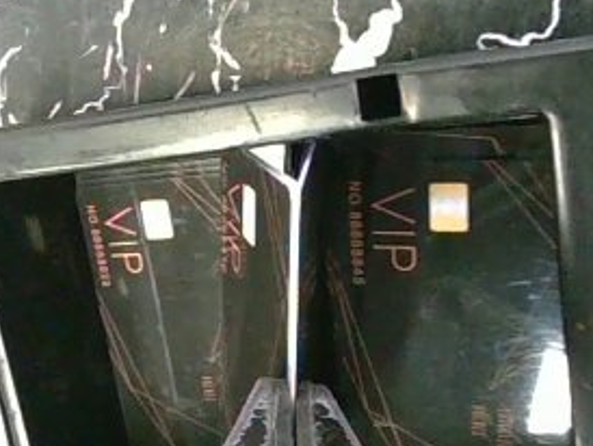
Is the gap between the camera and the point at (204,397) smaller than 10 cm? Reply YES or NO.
NO
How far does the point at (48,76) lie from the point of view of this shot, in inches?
approx. 10.0 in
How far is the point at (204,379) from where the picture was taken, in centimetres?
approx. 23.7 cm
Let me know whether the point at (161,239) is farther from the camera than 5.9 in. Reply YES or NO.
YES
